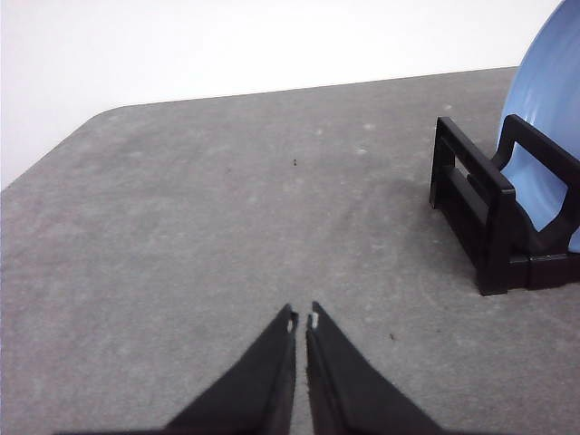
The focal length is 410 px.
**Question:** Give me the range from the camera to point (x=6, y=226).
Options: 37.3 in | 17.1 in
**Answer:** 17.1 in

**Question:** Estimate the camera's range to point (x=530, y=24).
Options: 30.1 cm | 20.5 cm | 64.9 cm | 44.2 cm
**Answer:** 64.9 cm

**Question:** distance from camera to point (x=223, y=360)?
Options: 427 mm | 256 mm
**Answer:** 256 mm

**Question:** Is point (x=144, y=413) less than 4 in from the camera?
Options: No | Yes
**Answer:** No

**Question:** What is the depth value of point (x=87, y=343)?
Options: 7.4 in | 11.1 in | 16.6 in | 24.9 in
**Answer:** 11.1 in

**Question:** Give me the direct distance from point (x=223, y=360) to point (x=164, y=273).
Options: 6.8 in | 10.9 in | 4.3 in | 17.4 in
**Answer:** 4.3 in

